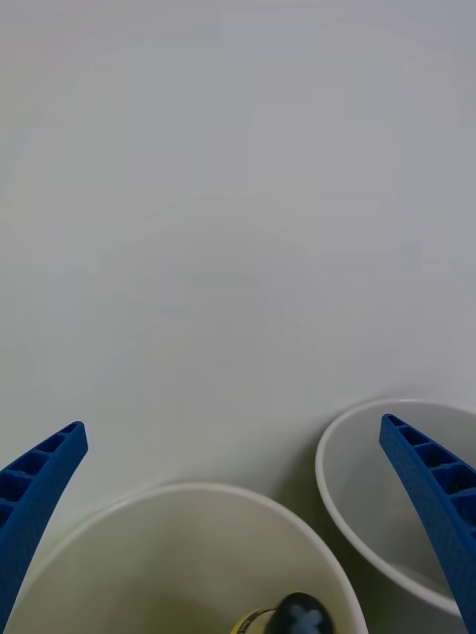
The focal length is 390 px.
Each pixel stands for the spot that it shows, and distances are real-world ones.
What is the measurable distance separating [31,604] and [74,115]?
0.941 ft

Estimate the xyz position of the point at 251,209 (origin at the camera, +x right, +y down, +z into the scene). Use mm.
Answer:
(10, -75, 266)

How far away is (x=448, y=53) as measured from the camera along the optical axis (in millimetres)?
302

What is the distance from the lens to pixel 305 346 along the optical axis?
32.9 cm

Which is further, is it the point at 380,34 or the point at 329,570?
the point at 380,34

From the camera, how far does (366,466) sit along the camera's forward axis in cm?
40.2

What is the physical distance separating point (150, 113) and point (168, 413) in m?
0.20

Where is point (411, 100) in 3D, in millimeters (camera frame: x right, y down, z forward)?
(135, -170, 300)

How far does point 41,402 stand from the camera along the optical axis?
0.780 feet

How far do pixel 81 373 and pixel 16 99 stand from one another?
153 millimetres

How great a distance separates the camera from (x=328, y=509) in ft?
0.94

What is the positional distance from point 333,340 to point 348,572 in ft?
0.59

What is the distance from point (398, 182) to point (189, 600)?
0.39 meters

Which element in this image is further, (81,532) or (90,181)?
(81,532)

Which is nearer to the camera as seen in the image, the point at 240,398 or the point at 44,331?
the point at 44,331

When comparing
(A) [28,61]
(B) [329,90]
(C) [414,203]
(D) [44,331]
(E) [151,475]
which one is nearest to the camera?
(A) [28,61]

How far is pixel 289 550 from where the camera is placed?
277 millimetres

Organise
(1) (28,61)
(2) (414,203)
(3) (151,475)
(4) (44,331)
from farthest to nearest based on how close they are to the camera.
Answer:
(2) (414,203)
(3) (151,475)
(4) (44,331)
(1) (28,61)

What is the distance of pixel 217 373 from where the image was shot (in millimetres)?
294

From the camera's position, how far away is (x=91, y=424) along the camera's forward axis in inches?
10.18

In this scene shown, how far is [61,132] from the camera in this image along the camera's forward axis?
0.666ft

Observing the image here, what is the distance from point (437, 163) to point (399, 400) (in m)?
0.23

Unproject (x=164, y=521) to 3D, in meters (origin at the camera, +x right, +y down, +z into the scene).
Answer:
(-0.057, 0.158, 0.302)
